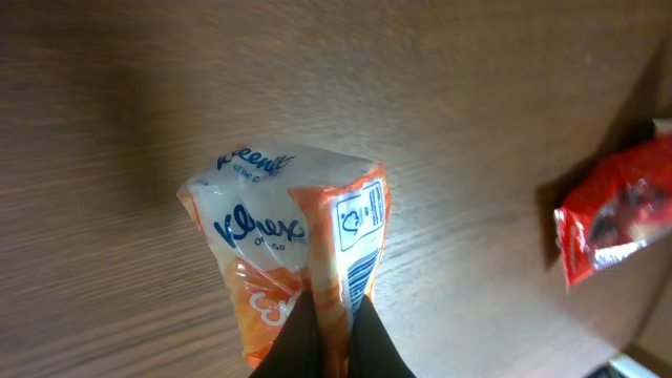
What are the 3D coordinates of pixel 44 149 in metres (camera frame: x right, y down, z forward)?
(-0.098, -0.013, 0.114)

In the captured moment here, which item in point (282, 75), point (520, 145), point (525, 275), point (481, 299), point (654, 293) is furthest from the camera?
point (654, 293)

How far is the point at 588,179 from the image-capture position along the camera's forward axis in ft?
0.91

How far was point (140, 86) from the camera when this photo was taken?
0.393 ft

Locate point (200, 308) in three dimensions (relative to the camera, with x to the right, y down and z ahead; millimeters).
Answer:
(-65, 59, 165)

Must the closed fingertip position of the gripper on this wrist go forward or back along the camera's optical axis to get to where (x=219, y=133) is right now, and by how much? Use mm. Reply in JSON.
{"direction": "forward", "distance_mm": 44}

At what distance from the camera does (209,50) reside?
0.412 ft

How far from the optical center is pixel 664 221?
0.28 metres

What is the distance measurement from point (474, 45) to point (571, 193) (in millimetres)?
165

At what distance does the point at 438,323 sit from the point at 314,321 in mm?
225

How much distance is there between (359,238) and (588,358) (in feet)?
1.99

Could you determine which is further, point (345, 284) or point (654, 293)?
point (654, 293)

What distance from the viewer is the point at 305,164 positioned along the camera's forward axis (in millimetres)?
83

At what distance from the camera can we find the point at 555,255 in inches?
12.56

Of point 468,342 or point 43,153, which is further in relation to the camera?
point 468,342

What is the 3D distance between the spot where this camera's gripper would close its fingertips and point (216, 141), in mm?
84

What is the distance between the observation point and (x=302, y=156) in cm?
8.8

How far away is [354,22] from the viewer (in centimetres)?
14.6

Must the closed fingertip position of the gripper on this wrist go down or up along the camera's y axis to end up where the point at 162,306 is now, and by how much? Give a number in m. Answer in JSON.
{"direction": "down", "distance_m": 0.019}

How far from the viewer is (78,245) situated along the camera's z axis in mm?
130

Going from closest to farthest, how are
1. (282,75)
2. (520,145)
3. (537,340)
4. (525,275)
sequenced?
(282,75) < (520,145) < (525,275) < (537,340)

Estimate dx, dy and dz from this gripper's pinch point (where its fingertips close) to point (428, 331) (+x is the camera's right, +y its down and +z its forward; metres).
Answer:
(0.076, 0.078, 0.172)

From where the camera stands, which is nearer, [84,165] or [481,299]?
[84,165]

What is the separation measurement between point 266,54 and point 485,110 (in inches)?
5.36

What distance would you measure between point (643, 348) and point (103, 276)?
802 millimetres

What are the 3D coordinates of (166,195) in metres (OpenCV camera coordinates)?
(-0.068, 0.003, 0.138)

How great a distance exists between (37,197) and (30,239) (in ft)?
0.06
